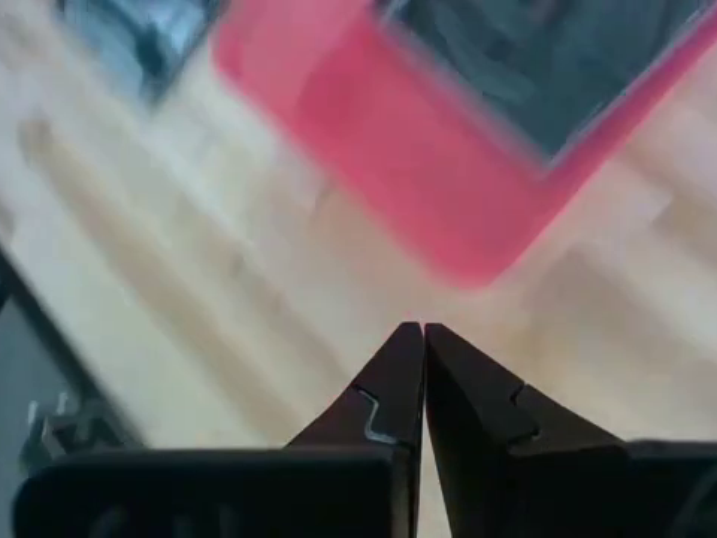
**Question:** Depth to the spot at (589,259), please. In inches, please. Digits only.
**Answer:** 9.3

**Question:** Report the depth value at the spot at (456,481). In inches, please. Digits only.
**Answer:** 3.1

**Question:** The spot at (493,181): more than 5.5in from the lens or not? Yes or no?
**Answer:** yes

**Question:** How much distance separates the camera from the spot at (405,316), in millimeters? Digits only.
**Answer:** 269

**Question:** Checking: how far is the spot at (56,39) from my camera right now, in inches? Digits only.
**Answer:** 15.1

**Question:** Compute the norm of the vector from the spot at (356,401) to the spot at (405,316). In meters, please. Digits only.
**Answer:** 0.200

